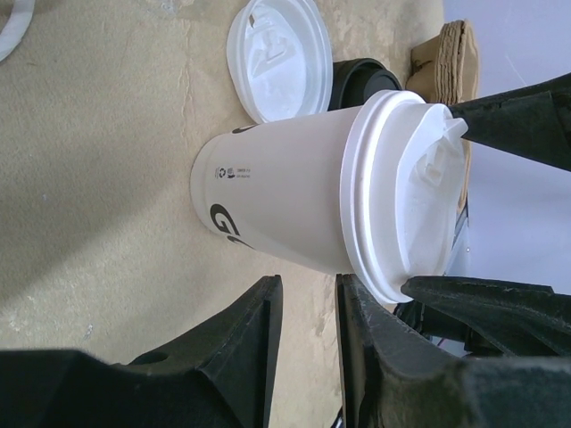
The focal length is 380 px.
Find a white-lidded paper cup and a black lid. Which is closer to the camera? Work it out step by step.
White-lidded paper cup: at (328, 187), depth ≈ 14.1 cm
Black lid: at (362, 78), depth ≈ 28.1 cm
Depths: 14.1 < 28.1
Closer: white-lidded paper cup
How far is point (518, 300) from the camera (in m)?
0.117
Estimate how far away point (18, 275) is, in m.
0.139
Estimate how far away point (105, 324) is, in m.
0.169
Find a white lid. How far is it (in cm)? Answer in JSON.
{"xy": [278, 39], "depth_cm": 24.2}
